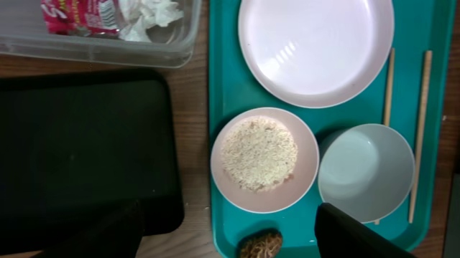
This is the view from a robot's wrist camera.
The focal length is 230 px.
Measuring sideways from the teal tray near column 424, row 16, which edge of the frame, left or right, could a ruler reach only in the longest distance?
Left.

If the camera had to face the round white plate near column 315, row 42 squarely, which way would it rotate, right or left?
Right.

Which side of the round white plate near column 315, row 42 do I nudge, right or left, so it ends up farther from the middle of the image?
Left.

